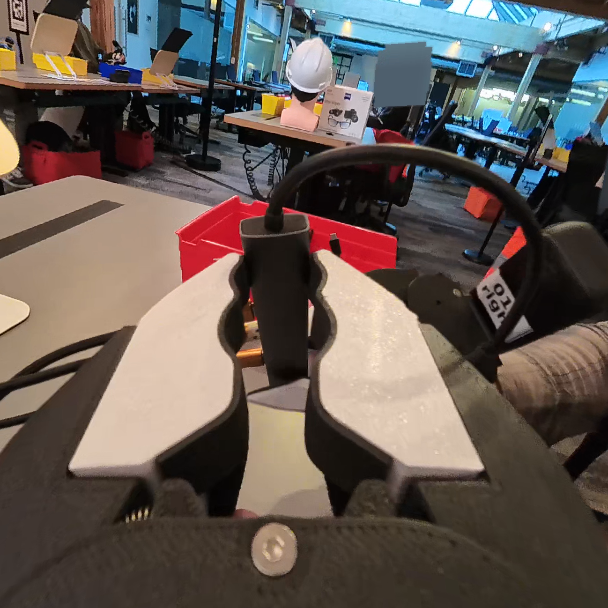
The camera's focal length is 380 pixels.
A string stretched from the spot at x=345, y=116 to the spot at x=404, y=353 would measure 213.0 centimeters.
The spot at x=167, y=191 and the spot at x=369, y=128 sit about 165.4 centimeters from each other.
The distance from the camera to the spot at x=167, y=191 is 299.9 centimeters.
The spot at x=345, y=116 is at a depth of 195.6 centimeters.
The camera sees the spot at x=404, y=353 at a depth of 8.7 centimeters.
For the spot at x=270, y=396 versus the spot at x=165, y=316, the deeper object is the spot at x=270, y=396.
Between the spot at x=580, y=406 and the spot at x=369, y=128, the one that lies farther from the camera is the spot at x=369, y=128.
